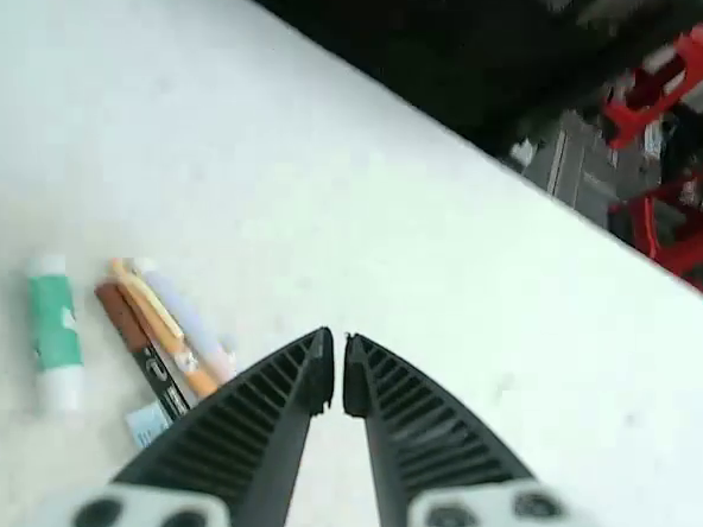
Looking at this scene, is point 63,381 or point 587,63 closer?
point 63,381

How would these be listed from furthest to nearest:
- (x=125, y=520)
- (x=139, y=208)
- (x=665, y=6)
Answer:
(x=665, y=6) > (x=139, y=208) > (x=125, y=520)

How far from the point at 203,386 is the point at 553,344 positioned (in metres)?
0.253

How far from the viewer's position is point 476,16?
0.499 meters

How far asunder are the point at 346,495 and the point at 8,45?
0.331 metres

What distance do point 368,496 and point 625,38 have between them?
1.391ft

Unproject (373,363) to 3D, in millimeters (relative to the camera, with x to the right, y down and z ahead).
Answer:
(5, 23, 125)

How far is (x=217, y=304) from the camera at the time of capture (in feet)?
1.011

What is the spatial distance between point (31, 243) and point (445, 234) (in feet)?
0.862

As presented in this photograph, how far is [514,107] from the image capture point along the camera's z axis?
58.7 centimetres

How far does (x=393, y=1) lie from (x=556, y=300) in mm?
330

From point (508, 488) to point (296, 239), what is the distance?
279 mm

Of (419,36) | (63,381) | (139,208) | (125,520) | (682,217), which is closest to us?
(125,520)

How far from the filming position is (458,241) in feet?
1.309

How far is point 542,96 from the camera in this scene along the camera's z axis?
0.559 metres

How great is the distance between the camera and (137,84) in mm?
349

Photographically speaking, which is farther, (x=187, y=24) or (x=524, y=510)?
(x=187, y=24)

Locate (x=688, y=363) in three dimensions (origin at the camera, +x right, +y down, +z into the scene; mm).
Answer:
(279, 83, 441)

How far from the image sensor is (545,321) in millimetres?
399

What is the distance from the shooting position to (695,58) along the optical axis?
1384mm

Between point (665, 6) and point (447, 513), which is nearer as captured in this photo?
point (447, 513)

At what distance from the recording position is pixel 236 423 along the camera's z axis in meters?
0.096

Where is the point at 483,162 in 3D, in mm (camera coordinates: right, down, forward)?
(111, -85, 445)
